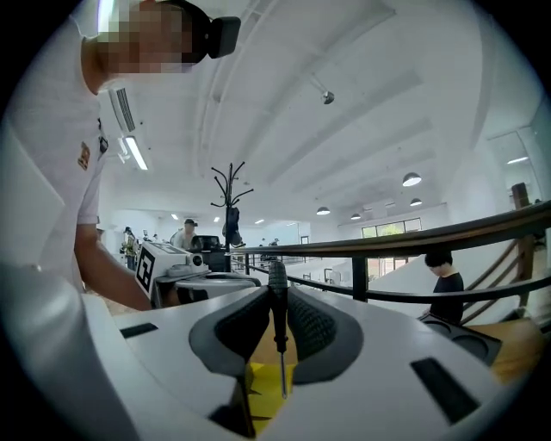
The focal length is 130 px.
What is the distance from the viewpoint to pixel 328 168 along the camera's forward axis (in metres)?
4.854

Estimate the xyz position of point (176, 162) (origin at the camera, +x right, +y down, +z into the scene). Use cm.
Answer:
(-348.7, -210.3, 371.9)

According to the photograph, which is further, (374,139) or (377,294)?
(374,139)

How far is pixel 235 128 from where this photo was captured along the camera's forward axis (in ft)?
10.043

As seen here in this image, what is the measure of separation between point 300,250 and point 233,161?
4553 mm

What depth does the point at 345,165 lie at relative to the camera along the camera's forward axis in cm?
456.9

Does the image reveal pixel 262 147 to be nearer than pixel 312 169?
Yes

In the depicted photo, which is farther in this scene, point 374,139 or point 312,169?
point 312,169

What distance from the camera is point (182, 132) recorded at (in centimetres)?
266.9

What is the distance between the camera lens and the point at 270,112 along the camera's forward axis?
269.5cm

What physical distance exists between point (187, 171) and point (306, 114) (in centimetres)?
454.2

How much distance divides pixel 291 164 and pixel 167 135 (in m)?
4.188

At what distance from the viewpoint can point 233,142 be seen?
11.545 feet

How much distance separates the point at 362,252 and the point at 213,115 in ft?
12.250

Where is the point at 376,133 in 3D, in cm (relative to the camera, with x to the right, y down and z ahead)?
(307.8, -269.3, 294.6)

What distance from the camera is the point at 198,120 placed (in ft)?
8.008

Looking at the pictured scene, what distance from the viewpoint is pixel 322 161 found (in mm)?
4509
